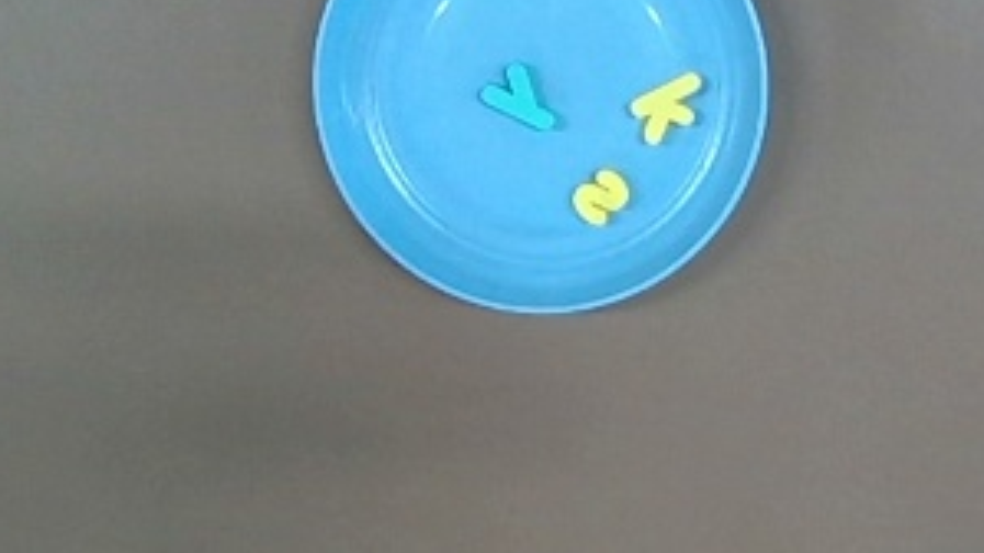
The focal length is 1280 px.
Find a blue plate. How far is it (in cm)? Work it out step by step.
Position in the image: (544, 51)
Edges: (314, 85), (768, 85)
Apparent size = 768 - 314 = 454 px
True size: about 19.8 cm
Depth = focal length * true size / apparent size = 1280 * 19.8 / 454 = 55.8 cm
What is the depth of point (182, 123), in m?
0.58
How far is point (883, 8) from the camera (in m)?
0.57
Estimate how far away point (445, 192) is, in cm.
57.7
